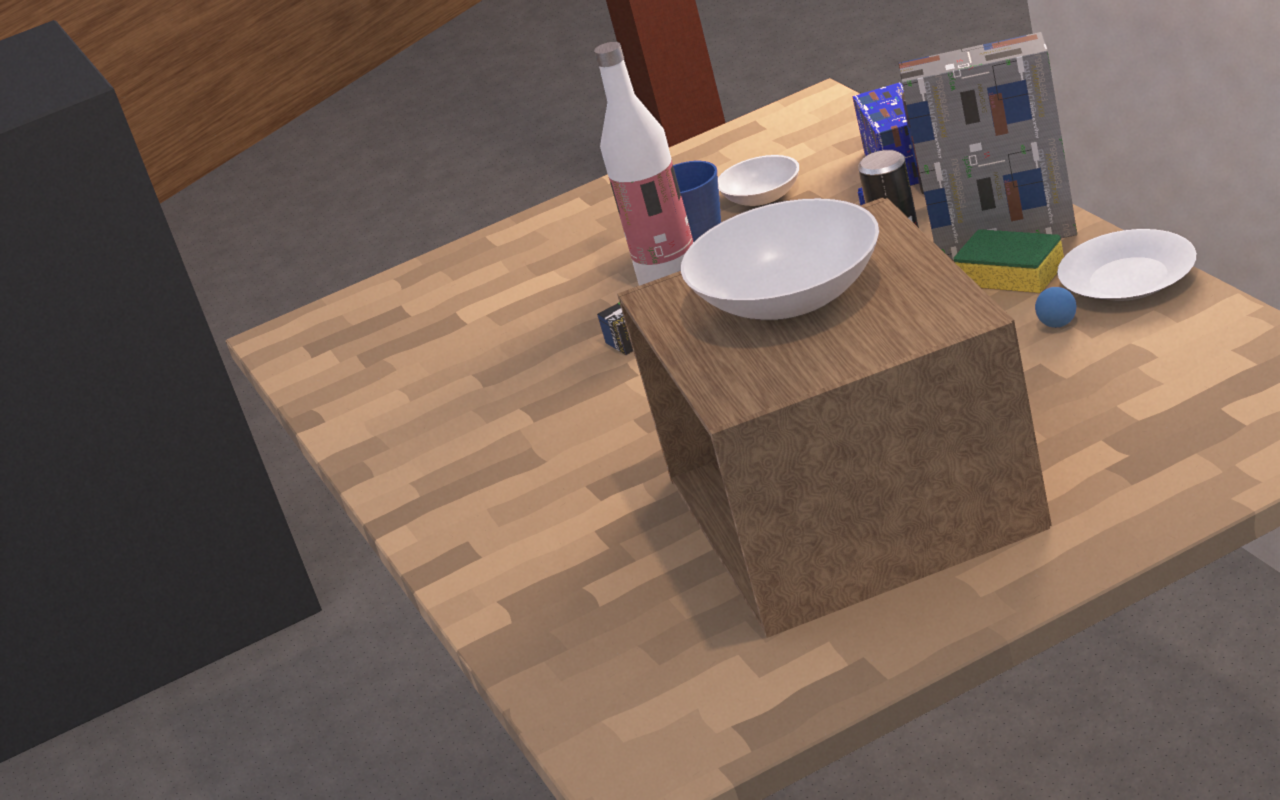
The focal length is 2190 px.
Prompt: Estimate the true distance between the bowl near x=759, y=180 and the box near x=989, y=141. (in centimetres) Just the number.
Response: 43

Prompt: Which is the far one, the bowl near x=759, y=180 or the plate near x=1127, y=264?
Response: bowl

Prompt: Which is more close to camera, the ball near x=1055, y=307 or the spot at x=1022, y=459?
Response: spot at x=1022, y=459

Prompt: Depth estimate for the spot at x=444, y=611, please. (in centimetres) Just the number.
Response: 214

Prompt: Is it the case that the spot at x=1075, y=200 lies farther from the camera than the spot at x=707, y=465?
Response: Yes.

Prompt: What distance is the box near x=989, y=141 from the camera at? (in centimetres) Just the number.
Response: 241

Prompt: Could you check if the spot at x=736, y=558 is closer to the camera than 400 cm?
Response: Yes.

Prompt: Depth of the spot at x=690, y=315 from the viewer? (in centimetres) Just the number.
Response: 205

